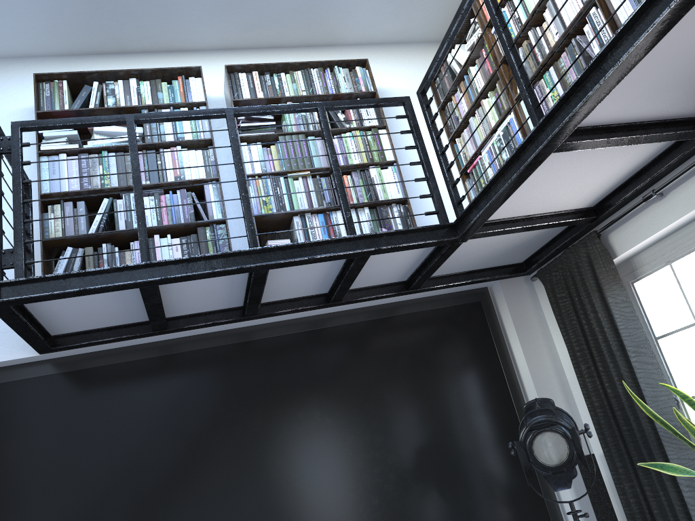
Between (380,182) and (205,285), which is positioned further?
(380,182)

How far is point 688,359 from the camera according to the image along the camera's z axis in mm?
3190

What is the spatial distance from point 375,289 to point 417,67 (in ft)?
6.48

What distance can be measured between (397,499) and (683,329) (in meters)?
1.87

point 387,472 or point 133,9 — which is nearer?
point 387,472

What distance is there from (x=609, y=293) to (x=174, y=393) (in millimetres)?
2562

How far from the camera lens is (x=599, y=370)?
347 centimetres

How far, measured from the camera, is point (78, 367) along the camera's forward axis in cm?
351

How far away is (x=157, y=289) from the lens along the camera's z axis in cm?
288

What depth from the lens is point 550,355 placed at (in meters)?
4.05

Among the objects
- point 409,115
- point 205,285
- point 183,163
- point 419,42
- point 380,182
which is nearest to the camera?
point 205,285

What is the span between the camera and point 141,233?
2831mm

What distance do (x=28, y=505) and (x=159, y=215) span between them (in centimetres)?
170

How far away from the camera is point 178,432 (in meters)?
3.48

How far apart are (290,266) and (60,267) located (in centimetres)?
137

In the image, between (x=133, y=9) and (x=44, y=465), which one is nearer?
(x=44, y=465)

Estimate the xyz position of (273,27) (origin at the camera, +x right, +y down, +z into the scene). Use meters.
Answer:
(-0.54, -1.53, 4.41)

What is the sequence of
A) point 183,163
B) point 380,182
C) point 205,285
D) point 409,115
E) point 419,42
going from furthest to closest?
point 419,42 → point 380,182 → point 183,163 → point 409,115 → point 205,285

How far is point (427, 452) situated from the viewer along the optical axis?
3.73m

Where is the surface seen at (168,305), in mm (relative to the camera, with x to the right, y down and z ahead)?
(-994, 385, 3344)

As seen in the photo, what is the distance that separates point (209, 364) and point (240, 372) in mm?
195

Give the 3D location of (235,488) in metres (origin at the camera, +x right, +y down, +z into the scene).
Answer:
(-0.64, 1.44, 3.42)

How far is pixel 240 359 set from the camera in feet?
12.2
